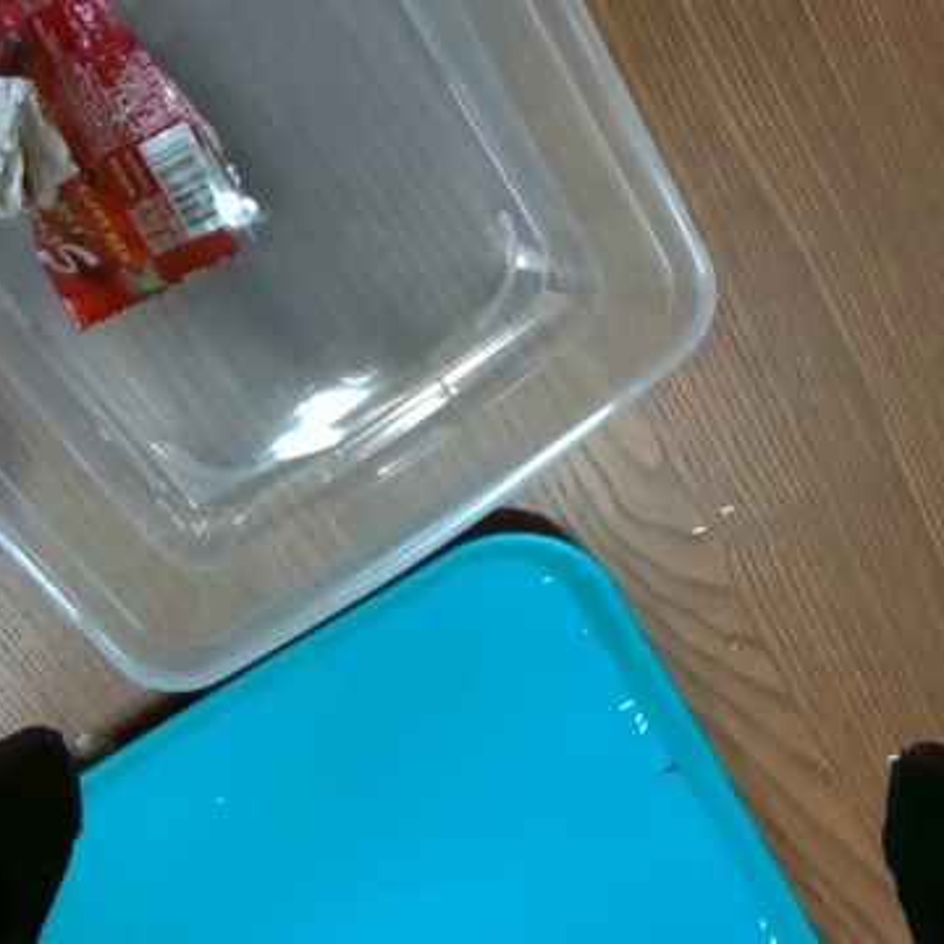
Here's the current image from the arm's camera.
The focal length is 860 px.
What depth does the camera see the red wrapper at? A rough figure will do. 10 inches
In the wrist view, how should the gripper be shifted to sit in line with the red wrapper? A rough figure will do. 4 inches to the left / 1 inch up
